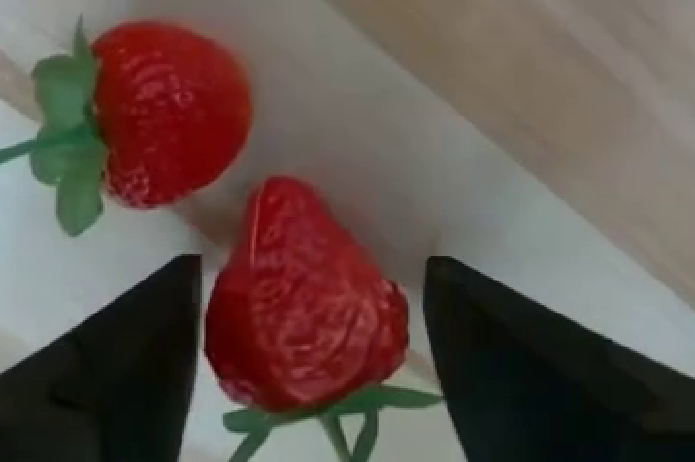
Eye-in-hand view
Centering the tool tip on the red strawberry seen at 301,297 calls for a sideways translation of 0.004 m to the left.
